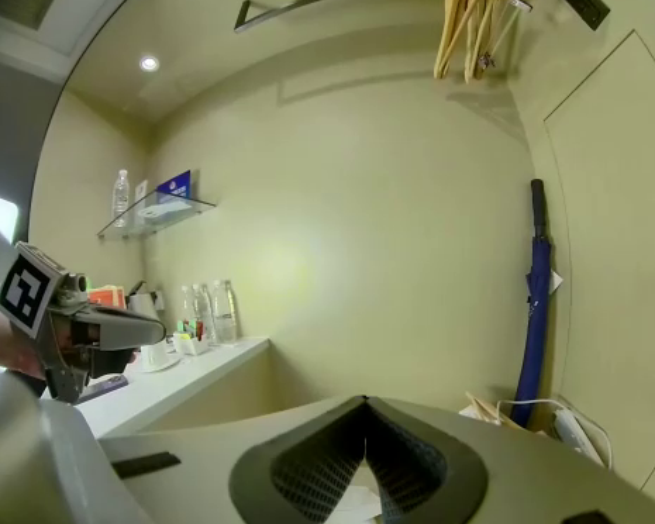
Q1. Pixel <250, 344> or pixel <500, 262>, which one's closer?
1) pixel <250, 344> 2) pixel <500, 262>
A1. 2

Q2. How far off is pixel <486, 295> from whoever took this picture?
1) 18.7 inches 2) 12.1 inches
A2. 1

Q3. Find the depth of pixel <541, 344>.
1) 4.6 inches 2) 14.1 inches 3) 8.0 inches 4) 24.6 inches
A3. 2

